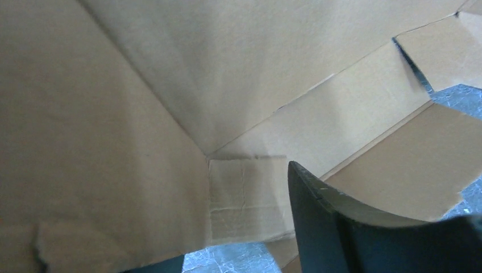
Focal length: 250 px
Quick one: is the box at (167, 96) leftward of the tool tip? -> yes
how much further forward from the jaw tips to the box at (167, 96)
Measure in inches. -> That'd be 1.0 inches.
